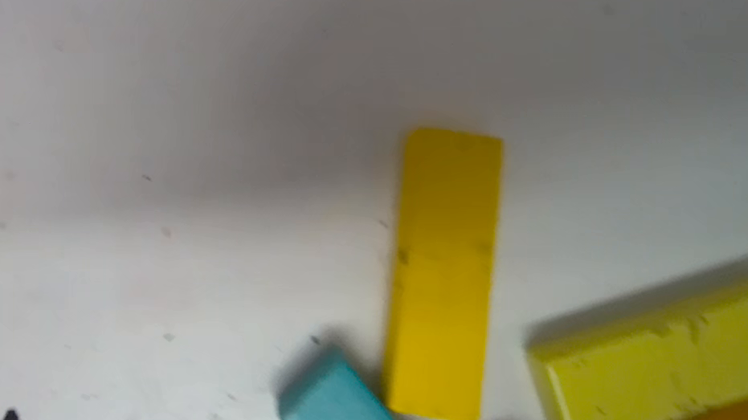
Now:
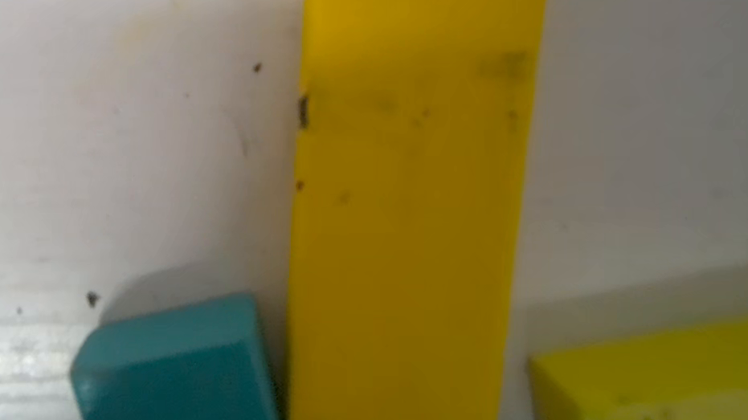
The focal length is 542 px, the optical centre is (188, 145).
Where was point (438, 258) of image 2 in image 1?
[475, 298]
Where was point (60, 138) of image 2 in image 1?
[297, 260]
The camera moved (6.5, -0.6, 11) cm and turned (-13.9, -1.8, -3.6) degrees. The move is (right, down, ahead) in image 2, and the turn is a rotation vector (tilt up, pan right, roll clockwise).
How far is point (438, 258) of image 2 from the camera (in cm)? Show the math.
In image 1: (475, 298)
Lens distortion: small, but non-square pixels can throw off triangulation
Depth by eye: about 7.6 cm
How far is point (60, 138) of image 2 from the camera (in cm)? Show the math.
In image 1: (297, 260)
Lens distortion: small, but non-square pixels can throw off triangulation
Depth by eye: about 8.8 cm
